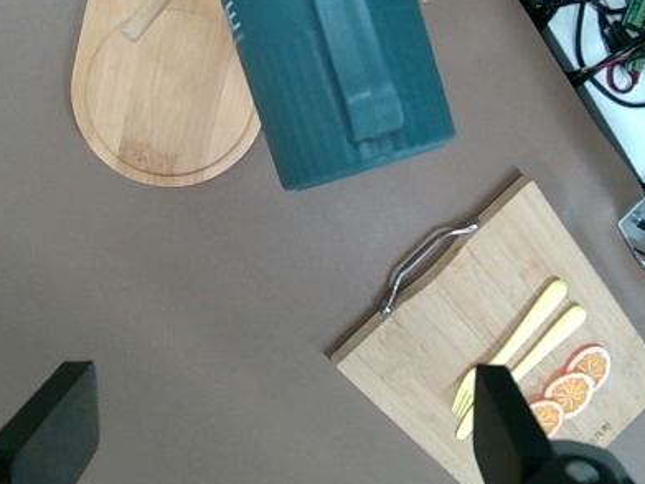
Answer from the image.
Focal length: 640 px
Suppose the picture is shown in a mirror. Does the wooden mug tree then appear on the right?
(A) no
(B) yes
(B) yes
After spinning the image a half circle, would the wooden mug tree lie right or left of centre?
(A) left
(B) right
(B) right
